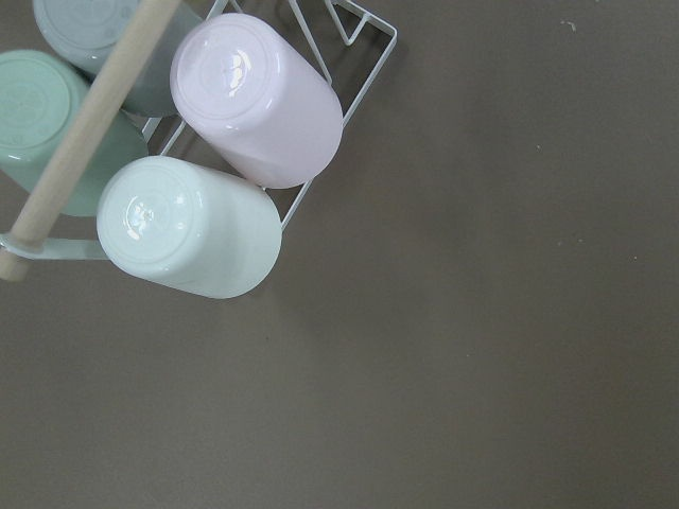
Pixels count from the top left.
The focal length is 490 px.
**Question:** What distance separates the spot at (639, 352) from the camera? A rough figure will do. Spell it out.
**Answer:** Thirty-six centimetres.

**Question:** Of the spot at (543, 116) and the spot at (73, 68), which lies nearer to the camera?
**Answer:** The spot at (73, 68).

**Question:** depth of the spot at (56, 316)
A rough figure will do. Spell it out.
**Answer:** Forty centimetres.

